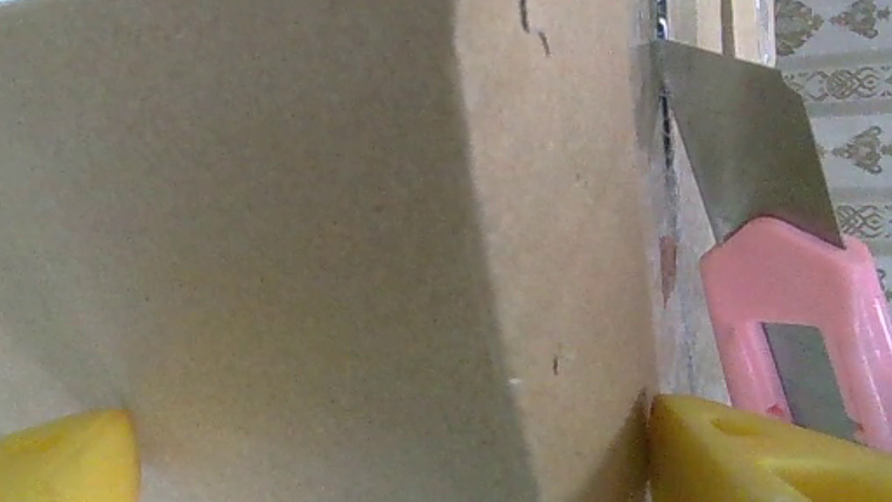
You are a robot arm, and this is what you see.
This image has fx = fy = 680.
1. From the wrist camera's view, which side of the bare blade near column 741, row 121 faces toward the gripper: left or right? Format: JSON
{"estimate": "left"}
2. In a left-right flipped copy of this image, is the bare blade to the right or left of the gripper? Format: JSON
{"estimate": "left"}
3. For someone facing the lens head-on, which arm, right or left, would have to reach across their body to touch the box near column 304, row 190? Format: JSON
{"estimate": "left"}
